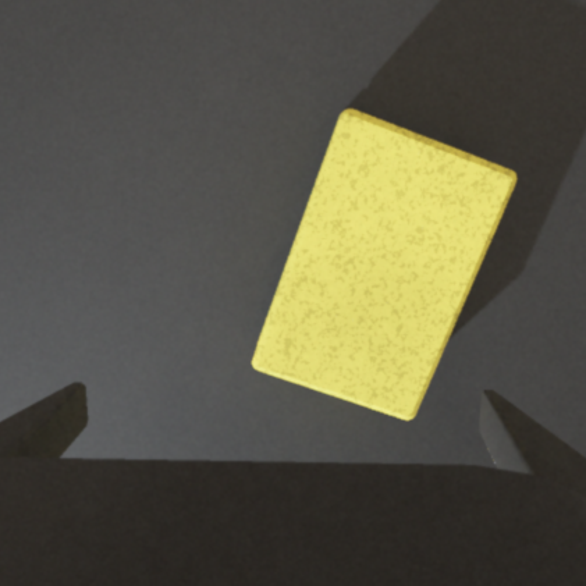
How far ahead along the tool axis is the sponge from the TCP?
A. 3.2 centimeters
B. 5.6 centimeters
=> B. 5.6 centimeters
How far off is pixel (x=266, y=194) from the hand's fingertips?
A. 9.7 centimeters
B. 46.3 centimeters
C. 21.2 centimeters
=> A. 9.7 centimeters
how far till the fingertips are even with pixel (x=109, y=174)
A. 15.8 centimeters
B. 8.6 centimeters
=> B. 8.6 centimeters
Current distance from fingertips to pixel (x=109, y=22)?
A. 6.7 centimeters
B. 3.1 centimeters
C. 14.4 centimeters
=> C. 14.4 centimeters
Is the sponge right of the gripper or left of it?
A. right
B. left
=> A. right
